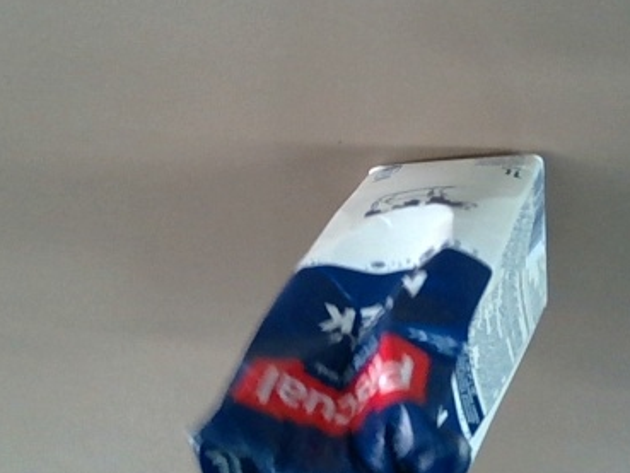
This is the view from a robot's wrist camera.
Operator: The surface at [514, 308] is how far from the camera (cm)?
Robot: 23.0
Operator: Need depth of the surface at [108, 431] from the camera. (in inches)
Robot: 16.0
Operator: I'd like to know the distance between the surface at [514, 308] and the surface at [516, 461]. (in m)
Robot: 0.181
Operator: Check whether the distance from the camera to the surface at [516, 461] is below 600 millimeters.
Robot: Yes
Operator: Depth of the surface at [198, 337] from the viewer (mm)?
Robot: 359
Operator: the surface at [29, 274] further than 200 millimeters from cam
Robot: Yes
